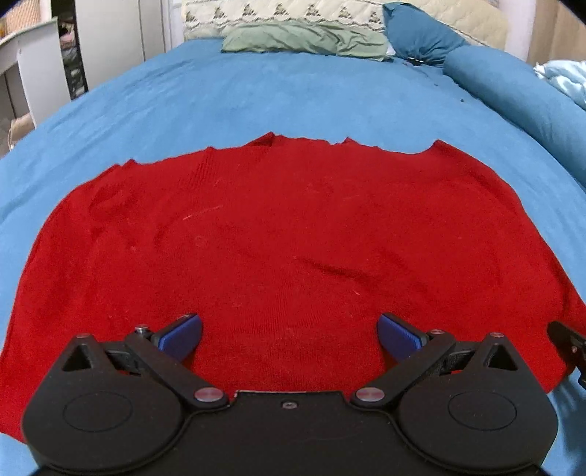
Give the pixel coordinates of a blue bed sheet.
(293,95)
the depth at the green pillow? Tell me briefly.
The green pillow is at a depth of 74.4 cm.
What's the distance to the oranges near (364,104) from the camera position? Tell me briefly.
I don't see any oranges in this image.
